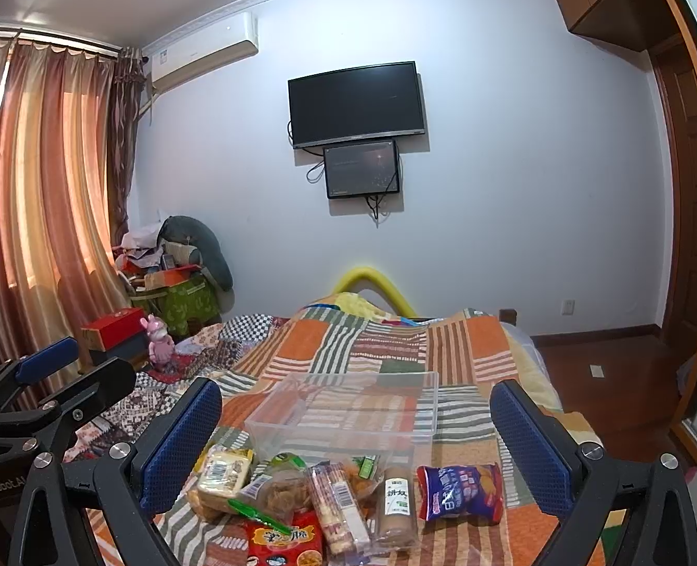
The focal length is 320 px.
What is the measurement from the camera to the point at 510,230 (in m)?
1.621

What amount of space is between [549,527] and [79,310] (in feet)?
6.961

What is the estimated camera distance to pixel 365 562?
222mm

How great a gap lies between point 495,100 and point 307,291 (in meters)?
1.588

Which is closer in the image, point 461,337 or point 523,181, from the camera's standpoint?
point 461,337

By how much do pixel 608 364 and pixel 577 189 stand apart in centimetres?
103.9

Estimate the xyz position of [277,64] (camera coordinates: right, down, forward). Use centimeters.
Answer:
(-44.6, -135.8, 162.5)

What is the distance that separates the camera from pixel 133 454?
0.066m

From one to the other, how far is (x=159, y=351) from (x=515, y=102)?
216.3cm

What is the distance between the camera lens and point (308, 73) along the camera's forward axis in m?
1.612

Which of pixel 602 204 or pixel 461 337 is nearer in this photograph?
pixel 461 337

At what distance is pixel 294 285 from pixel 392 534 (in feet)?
5.815

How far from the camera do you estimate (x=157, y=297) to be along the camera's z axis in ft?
5.326

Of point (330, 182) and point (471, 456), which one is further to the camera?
point (330, 182)

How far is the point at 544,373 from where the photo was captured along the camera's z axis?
63.5cm

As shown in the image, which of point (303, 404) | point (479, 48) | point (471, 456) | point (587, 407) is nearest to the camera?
point (471, 456)

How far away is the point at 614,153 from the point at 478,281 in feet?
4.092

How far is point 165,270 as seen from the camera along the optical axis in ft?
5.546

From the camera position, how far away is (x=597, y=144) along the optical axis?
4.461ft

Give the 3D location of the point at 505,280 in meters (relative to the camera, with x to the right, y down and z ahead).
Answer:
(0.900, -0.022, 1.699)

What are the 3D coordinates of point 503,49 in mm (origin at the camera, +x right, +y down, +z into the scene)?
(888, -1377, 1345)

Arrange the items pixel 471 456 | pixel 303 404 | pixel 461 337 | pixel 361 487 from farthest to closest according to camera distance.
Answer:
pixel 461 337 > pixel 303 404 > pixel 471 456 > pixel 361 487

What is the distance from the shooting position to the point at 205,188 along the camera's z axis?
75.17 inches
